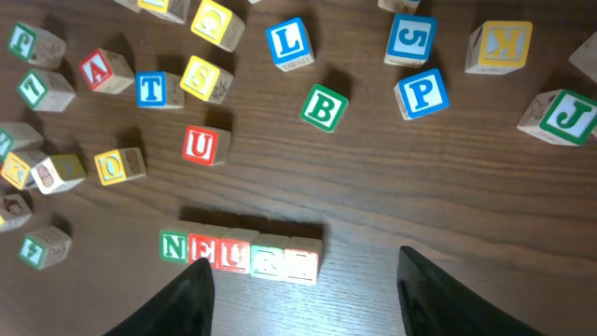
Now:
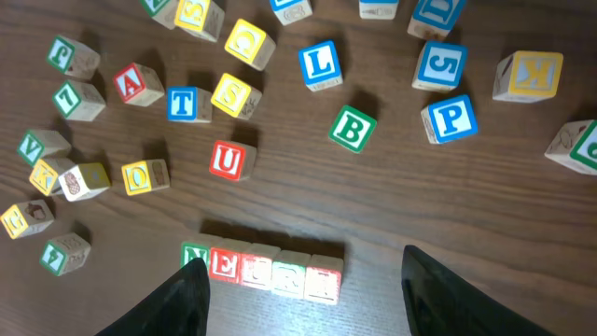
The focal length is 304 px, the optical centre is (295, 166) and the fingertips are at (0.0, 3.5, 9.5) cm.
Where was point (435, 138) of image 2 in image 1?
[406, 114]
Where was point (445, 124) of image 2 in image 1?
[416, 100]
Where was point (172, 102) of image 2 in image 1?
[140, 88]
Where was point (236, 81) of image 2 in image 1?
[204, 64]
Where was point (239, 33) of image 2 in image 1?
[204, 13]
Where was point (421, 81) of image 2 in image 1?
[391, 56]
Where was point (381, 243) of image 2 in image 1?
[359, 222]
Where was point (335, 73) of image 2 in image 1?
[304, 51]
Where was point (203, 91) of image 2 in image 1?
[173, 76]
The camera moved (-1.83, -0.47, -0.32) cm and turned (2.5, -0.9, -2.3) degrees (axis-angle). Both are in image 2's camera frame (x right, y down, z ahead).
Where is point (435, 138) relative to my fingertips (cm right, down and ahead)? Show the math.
In image 1: (406, 114)
Lens distortion: small
Without the rotation = (406, 114) rotated by (-2.5, 0.9, 2.3) degrees = (412, 132)
Parallax in x = 412 - 435 = -23 px
Pixels from centre = 412 - 295 = 117 px
Depth = (focal length · move right - pixels from centre · move ahead) / parallax = (304 · (-1.83) - 117 · (-0.32)) / (-23) = (-556.32 - (-37.44)) / (-23) = -518.88 / (-23) = 22.6 cm
Right of the camera = (x - centre x) · depth / focal length = (435 - 295) · 22.6 / 304 = 10.4 cm
Down from the camera = (y - centre y) · depth / focal length = (138 - 166) · 22.6 / 304 = -2.1 cm
Offset = (right, down, depth) - fingertips = (10.4, -2.1, 22.6) - (0.0, 3.5, 9.5) = (10.4, -5.6, 13.1) cm
Is that point where the fingertips would close? no
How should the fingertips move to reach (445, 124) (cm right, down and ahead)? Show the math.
In image 1: (416, 100)
Lens distortion: small
Without the rotation = (416, 100) rotated by (-2.5, 0.9, 2.3) degrees = (423, 118)
Parallax in x = 423 - 445 = -22 px
Pixels from centre = 423 - 295 = 128 px
Depth = (focal length · move right - pixels from centre · move ahead) / parallax = (304 · (-1.83) - 128 · (-0.32)) / (-22) = (-556.32 - (-40.96)) / (-22) = -515.36 / (-22) = 23.4 cm
Right of the camera = (x - centre x) · depth / focal length = (445 - 295) · 23.4 / 304 = 11.5 cm
Down from the camera = (y - centre y) · depth / focal length = (124 - 166) · 23.4 / 304 = -3.2 cm
Offset = (right, down, depth) - fingertips = (11.5, -3.2, 23.4) - (0.0, 3.5, 9.5) = (11.5, -6.7, 13.9) cm
Is that point where the fingertips would close? no
